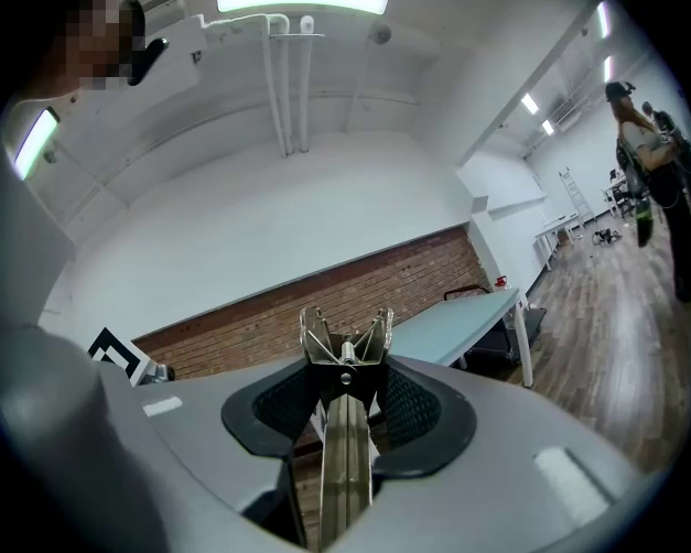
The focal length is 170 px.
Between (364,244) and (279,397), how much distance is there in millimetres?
1292

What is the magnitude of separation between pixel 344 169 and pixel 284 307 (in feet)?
4.576

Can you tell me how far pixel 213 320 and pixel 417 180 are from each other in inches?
93.82

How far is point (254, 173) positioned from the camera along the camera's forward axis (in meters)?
1.277

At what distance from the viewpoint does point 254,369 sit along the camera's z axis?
0.243 feet

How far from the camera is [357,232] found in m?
1.314

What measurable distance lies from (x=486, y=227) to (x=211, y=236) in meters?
2.807

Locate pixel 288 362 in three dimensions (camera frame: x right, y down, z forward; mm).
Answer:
(-33, 50, 86)

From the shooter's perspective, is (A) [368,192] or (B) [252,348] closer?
(B) [252,348]

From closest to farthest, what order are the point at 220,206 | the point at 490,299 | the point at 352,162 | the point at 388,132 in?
the point at 490,299, the point at 220,206, the point at 352,162, the point at 388,132

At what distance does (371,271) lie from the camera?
1400 mm

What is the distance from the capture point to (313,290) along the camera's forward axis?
128.4 cm

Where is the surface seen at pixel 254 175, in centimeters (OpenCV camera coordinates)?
(-84.9, -93.0, 127.3)

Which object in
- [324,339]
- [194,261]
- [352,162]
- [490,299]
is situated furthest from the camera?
[352,162]

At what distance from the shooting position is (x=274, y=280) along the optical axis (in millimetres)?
1120

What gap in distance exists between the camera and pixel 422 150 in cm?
178.4

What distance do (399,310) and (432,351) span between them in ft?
2.458

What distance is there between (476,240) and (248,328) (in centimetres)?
246.8

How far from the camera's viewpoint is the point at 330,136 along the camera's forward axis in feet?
5.085

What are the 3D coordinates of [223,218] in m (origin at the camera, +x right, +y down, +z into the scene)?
(-1.007, -0.472, 1.138)

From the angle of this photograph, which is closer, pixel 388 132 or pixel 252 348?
pixel 252 348

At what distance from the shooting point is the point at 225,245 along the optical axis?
43.26 inches
